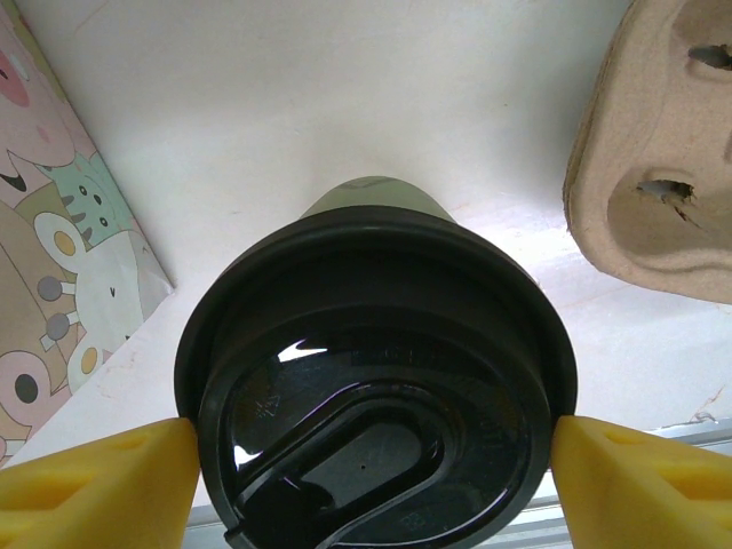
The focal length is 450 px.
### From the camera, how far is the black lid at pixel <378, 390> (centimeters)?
Close to 7.7 cm.

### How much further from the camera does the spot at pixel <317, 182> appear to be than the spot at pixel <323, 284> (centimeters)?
It's 11.4 cm farther away.

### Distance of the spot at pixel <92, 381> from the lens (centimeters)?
Close to 23.5 cm.

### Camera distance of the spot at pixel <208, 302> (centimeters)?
The spot at pixel <208, 302> sits about 8.5 cm away.

